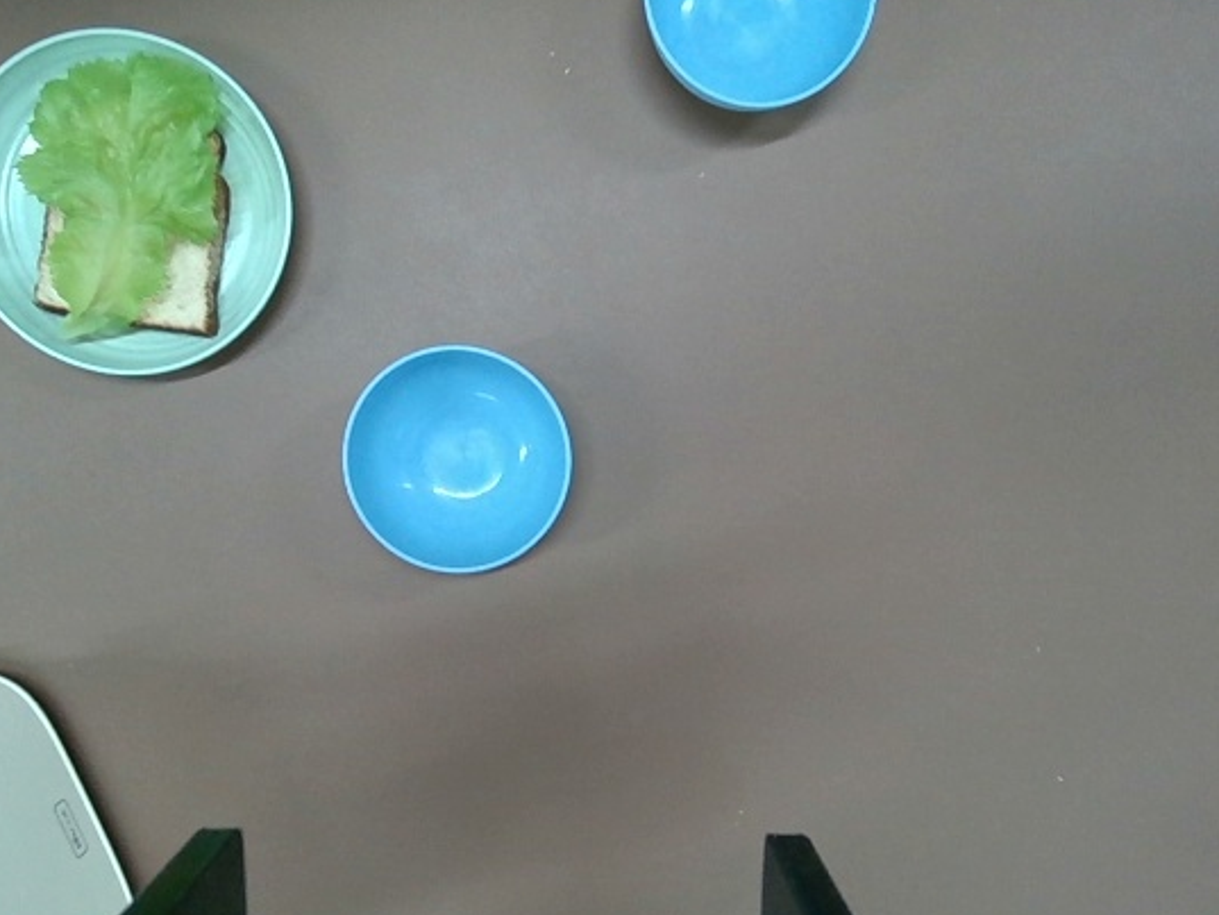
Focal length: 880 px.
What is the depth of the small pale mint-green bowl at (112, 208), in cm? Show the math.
Real size ~ 19.9 cm
Opposite edges: (2, 318), (237, 84)
Size in pixels = sqrt((237 - 2)**2 + (318 - 84)**2) = 332 px
Depth = focal length * real size / size in pixels = 880 * 19.9 / 332 = 52.7 cm
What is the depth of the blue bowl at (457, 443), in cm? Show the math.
Real size ~ 13.7 cm
Opposite edges: (457, 346), (457, 573)
Size in pixels = 573 - 346 = 227 px
Depth = focal length * real size / size in pixels = 880 * 13.7 / 227 = 53.1 cm
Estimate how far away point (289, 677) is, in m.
0.587
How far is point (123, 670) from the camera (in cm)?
58.1
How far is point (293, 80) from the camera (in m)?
0.539
